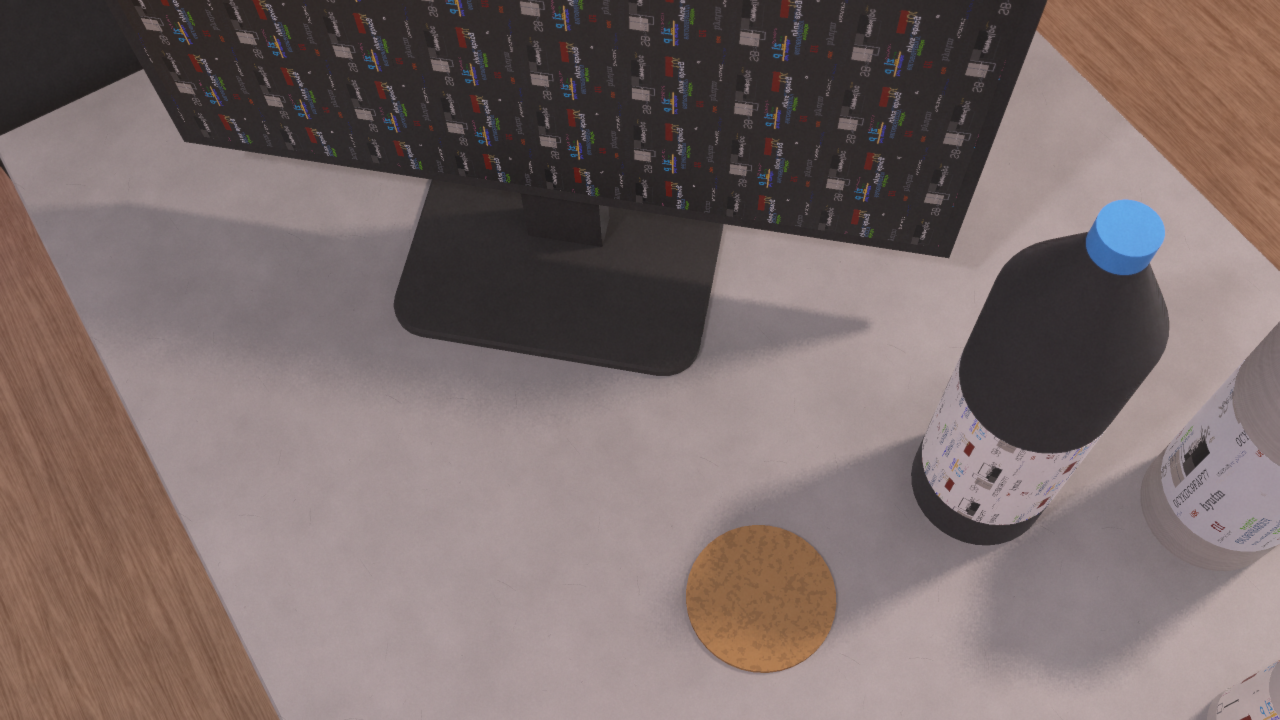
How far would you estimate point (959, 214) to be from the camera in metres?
0.787

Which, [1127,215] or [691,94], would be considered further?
[691,94]

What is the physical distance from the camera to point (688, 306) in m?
0.898

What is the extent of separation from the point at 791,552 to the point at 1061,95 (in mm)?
432

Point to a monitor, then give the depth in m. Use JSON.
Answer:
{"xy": [601, 132], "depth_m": 0.781}

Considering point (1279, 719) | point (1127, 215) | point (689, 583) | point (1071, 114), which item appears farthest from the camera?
point (1071, 114)

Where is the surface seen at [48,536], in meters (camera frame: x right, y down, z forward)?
(-0.845, 0.252, 1.827)

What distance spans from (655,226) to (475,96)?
0.659 feet

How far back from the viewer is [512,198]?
94.2 cm

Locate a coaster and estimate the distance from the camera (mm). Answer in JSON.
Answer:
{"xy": [760, 598], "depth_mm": 810}

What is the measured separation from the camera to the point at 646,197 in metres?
0.835

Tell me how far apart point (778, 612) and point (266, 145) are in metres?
0.461

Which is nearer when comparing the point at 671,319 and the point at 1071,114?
the point at 671,319

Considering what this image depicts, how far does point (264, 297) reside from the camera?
0.920m

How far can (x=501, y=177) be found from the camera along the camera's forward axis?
33.36 inches

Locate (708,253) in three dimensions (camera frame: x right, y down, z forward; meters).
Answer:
(0.049, -0.076, 0.918)

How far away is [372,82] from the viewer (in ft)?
2.561

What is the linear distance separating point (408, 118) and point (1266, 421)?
0.527m

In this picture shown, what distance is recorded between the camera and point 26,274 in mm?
2024
